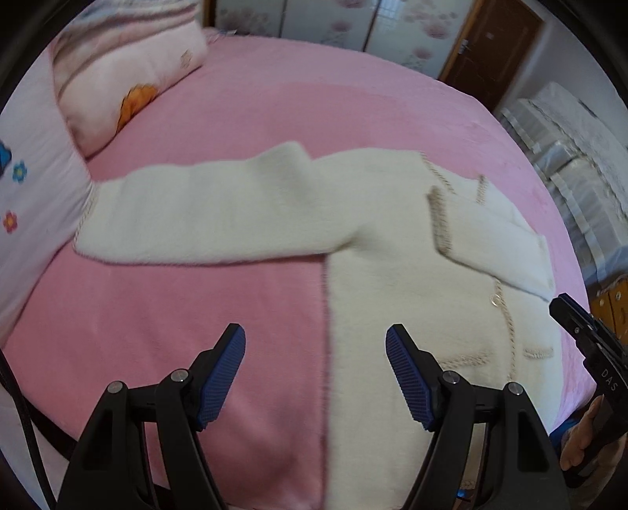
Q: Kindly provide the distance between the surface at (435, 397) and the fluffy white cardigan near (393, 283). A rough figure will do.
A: 0.24 m
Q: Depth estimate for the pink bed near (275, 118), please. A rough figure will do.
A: 0.44 m
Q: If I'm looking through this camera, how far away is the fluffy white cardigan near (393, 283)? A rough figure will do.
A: 0.29 m
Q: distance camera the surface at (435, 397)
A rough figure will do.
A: 0.07 m
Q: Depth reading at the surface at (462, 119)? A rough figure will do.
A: 0.72 m
